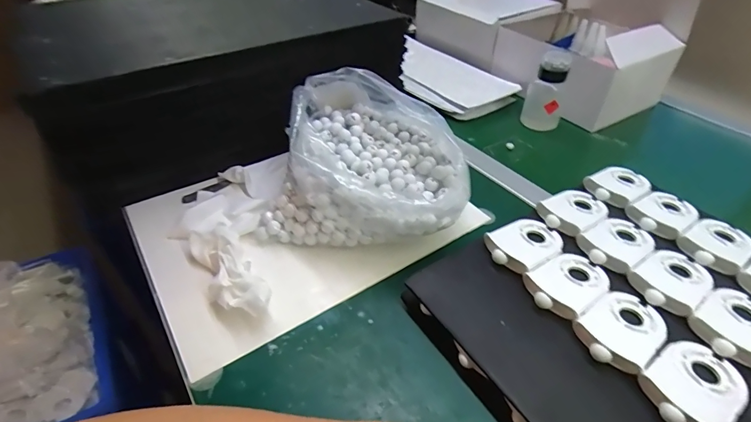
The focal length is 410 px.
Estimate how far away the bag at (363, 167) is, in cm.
49.9
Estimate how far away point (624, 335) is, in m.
0.35
